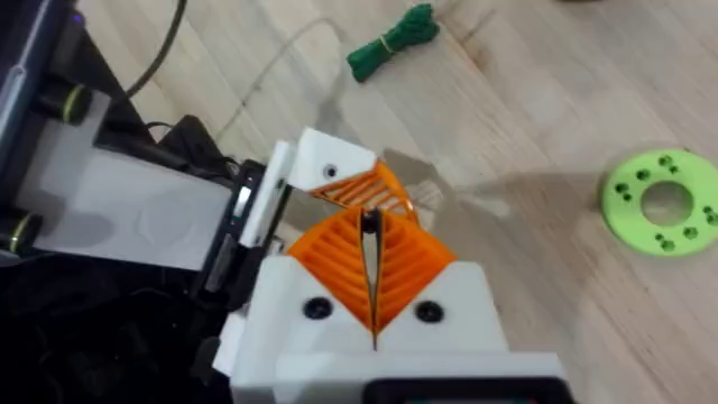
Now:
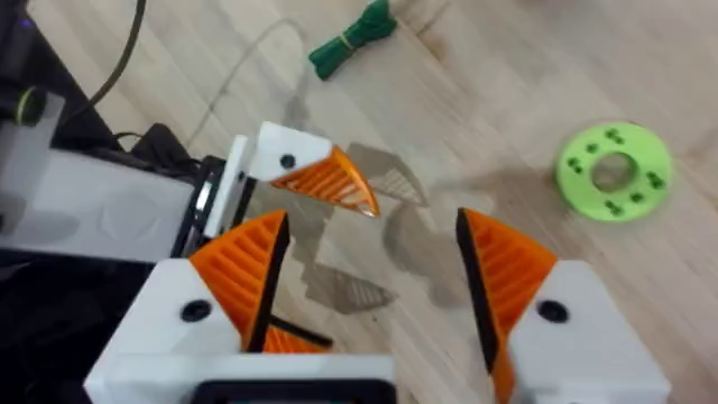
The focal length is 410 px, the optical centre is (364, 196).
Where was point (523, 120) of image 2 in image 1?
[568, 139]
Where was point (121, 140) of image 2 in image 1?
[152, 130]
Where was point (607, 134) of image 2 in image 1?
[660, 160]
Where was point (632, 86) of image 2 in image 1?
[692, 111]
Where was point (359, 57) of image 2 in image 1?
[398, 61]
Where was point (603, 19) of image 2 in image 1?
[665, 36]
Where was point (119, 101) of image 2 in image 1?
[152, 90]
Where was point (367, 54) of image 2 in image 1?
[406, 58]
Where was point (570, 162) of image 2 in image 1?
[618, 187]
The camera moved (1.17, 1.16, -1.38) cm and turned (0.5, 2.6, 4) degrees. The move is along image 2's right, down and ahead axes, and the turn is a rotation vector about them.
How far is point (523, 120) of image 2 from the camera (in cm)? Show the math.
Same point in image 1: (568, 139)
Lens distortion: small
With the camera's turn undone = (568, 139) rotated by (-0.5, -2.6, -4) degrees = (541, 131)
Disparity in x = 541 − 523 = 18 px
Pixels from centre = 541 − 364 = 177 px
Depth = (focal length × move right − pixels from centre × move ahead) / disparity = (410 × 1.17 − 177 × (-1.38)) / 18 = (479.7 − (-244.26)) / 18 = 723.96 / 18 = 40.2 cm
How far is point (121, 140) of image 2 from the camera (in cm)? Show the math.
Same point in image 1: (152, 130)
Lens distortion: small
With the camera's turn undone = (152, 130) rotated by (-0.5, -2.6, -4) degrees = (124, 148)
Disparity in y = 148 − 140 = 8 px, too small to triangulate
Depth ≈ 53.4 cm
